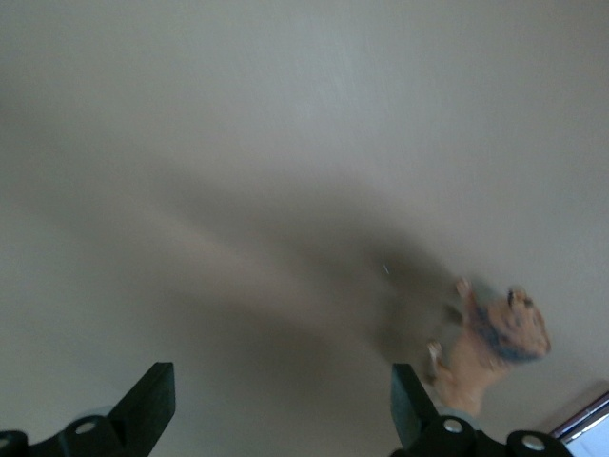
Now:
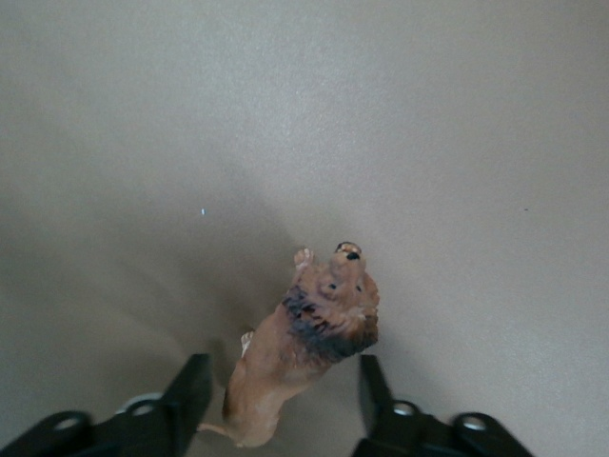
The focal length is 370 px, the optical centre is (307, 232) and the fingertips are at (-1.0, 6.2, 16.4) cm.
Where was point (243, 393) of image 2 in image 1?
[458, 391]
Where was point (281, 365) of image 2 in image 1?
[484, 371]
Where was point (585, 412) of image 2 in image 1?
out of view
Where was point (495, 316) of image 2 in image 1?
out of view
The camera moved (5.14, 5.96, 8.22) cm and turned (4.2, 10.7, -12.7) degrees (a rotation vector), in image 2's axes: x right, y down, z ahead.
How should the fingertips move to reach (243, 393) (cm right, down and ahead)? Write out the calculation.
Same point in image 1: (458, 391)
Lens distortion: small
Corrected for the turn = (458, 391) rotated by (-4.2, -10.7, 12.7) degrees = (347, 437)
Disparity in x = 347 - 243 = 104 px
Pixels from centre = 347 - 307 = 40 px
Depth = (focal length × move right - pixels from centre × move ahead) / disparity = (370 × 5.14 - 40 × 8.22) / 104 = (1901.8 - 328.8) / 104 = 1573 / 104 = 15.1 cm
Right of the camera = (x - centre x) × depth / focal length = (243 - 307) × 15.1 / 370 = -2.6 cm
Down from the camera = (y - centre y) × depth / focal length = (393 - 232) × 15.1 / 370 = 6.6 cm
Offset = (right, down, depth) - fingertips = (-2.6, 6.6, 15.1) - (-1.0, 6.2, 16.4) = (-1.6, 0.4, -1.3) cm
Between the fingers? yes
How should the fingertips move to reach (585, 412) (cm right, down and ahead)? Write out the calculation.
Same point in image 1: out of view, so can't triangulate
Estimated depth ≈ 20.5 cm
Right of the camera ≈ 15.6 cm
Down from the camera ≈ 10.1 cm
Offset = (right, down, depth) - fingertips = (15.6, 10.1, 20.5) - (-1.0, 6.2, 16.4) = (16.6, 3.9, 4.1) cm
Between the fingers? no
